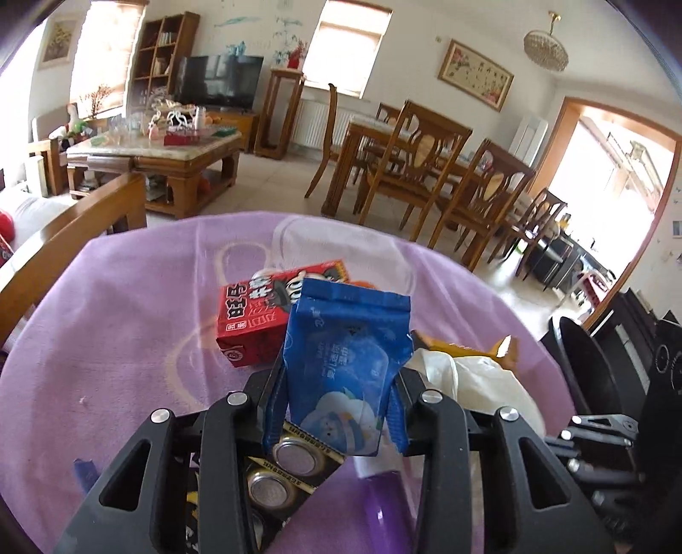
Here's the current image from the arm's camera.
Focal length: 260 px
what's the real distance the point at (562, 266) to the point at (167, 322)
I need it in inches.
Roughly 160 inches in a straight line.
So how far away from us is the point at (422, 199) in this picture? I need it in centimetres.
I'd estimate 173 centimetres.
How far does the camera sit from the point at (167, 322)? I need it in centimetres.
17 centimetres.
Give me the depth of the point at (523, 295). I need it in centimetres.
The depth is 236 centimetres.
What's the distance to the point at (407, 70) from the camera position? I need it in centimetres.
Its depth is about 260 centimetres.
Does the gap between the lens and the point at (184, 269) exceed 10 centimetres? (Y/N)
Y
